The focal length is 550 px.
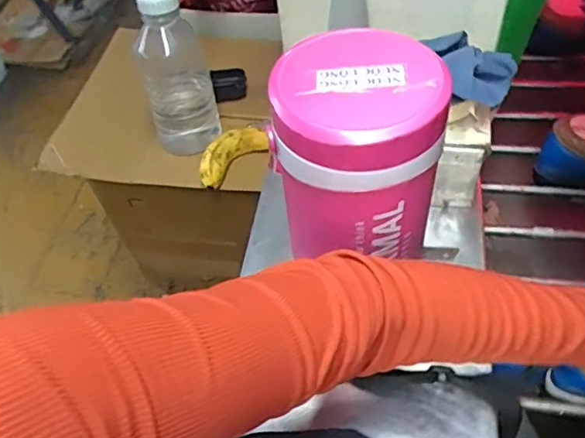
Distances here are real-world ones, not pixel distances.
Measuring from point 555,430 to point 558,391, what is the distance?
1.846ft

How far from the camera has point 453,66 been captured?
0.487 m

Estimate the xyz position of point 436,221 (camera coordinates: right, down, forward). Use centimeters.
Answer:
(15.3, 0.3, 59.2)

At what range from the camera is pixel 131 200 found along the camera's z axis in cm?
81.7

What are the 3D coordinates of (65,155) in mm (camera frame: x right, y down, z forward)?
(-329, -91, 803)

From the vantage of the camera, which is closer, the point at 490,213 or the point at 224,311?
the point at 224,311

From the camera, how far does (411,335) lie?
0.345 meters

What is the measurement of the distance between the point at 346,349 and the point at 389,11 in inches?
16.31

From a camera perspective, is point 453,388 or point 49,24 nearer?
point 453,388

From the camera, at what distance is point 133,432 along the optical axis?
185mm

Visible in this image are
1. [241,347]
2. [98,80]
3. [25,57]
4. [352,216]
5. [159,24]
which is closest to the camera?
[241,347]

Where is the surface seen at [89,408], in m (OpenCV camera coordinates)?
(-0.064, 0.060, 0.175)

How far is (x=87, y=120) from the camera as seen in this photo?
0.783 m

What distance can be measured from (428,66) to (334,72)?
6.1 centimetres

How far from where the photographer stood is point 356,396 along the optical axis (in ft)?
2.069

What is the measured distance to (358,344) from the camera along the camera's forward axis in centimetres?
30.9

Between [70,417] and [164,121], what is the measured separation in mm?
653

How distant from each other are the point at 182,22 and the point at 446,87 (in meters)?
0.501

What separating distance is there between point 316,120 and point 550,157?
393mm

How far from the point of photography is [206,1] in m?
0.894

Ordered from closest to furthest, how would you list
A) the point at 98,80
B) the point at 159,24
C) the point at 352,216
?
1. the point at 352,216
2. the point at 159,24
3. the point at 98,80

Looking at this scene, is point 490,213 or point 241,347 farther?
point 490,213

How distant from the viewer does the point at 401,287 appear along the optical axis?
0.334m
